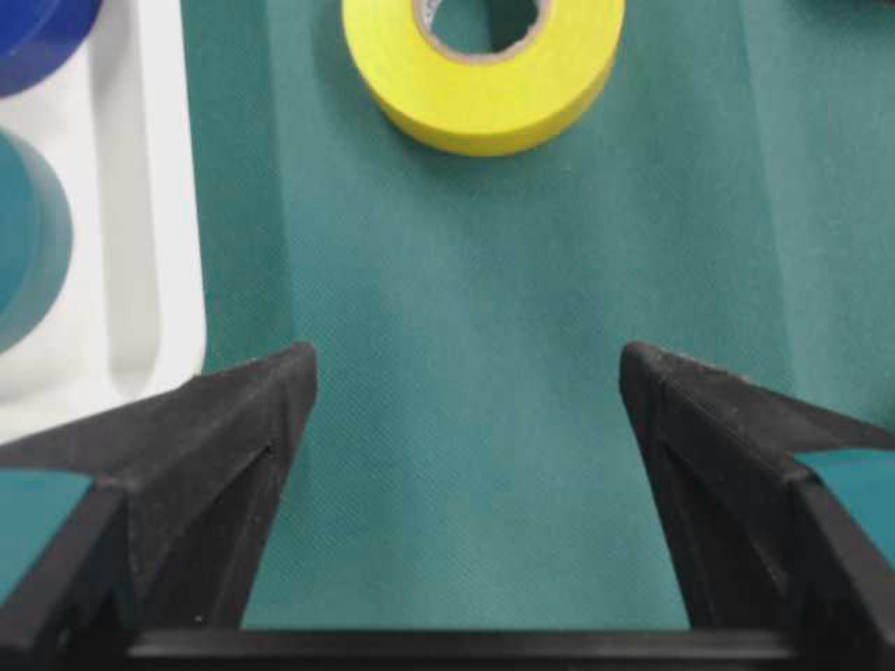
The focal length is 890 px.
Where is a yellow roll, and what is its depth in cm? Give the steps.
Location: (560, 84)
Edges: (362, 78), (606, 78)
Size in pixels = 606 - 362 = 244 px
Real size ≈ 6.4 cm
Distance = focal length · real size / size in pixels = 890 · 6.4 / 244 = 23.3 cm
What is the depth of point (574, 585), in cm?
22.9
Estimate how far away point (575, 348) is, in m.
0.237
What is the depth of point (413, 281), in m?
0.243
